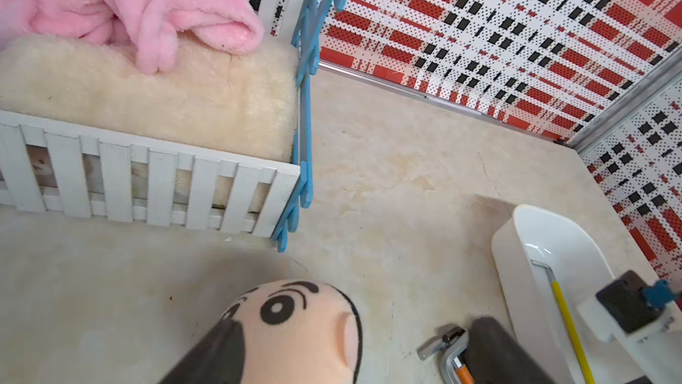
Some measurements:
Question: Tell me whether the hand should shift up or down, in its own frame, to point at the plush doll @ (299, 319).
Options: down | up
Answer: down

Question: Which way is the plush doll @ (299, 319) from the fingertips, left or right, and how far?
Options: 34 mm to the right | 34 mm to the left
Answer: 34 mm to the left

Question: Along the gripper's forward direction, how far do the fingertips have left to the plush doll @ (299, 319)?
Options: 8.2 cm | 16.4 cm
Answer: 8.2 cm

